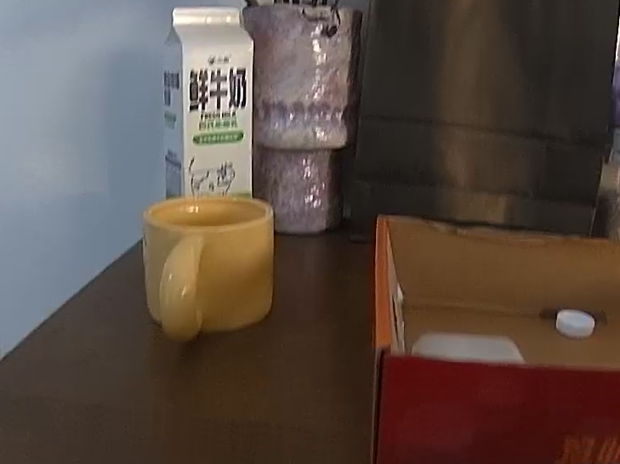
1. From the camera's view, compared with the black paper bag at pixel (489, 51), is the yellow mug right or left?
left
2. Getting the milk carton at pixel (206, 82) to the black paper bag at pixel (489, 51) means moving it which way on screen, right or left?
right
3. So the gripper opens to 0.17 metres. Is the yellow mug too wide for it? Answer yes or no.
no
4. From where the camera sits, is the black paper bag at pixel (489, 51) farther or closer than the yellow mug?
farther
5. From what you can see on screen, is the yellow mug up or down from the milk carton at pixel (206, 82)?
down
